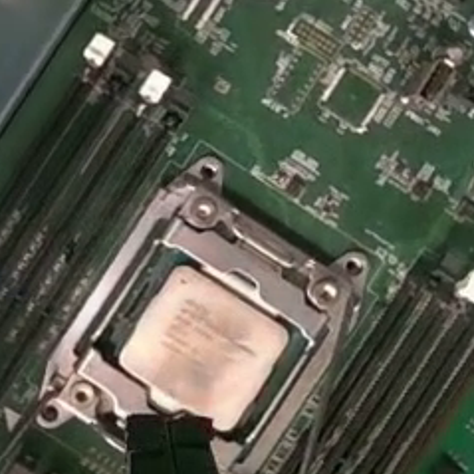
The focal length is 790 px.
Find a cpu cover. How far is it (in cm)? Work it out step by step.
Location: (268, 250)
Edges: (101, 276), (307, 405)
Apparent span = sqrt((307 - 101)^2 + (405 - 276)^2) = 243 px
True span ≈ 7.8 cm
Depth = focal length * true span / apparent span = 790 * 7.8 / 243 = 25.4 cm
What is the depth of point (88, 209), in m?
0.254
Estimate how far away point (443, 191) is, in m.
0.253
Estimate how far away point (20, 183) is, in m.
0.255
